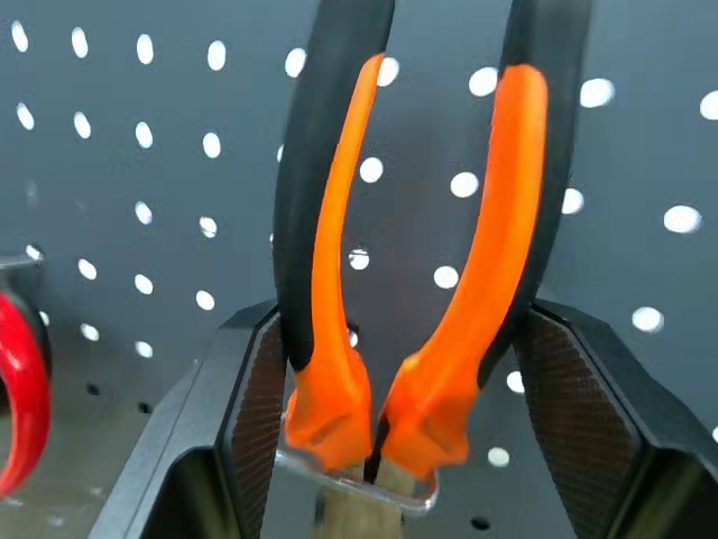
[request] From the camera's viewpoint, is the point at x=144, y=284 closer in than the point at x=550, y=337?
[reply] no
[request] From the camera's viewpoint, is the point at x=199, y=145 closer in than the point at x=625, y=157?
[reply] no
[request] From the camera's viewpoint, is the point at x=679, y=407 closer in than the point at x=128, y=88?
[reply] yes
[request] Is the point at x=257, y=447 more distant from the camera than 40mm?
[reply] yes
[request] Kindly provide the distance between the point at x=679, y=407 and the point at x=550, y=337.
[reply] approximately 22mm
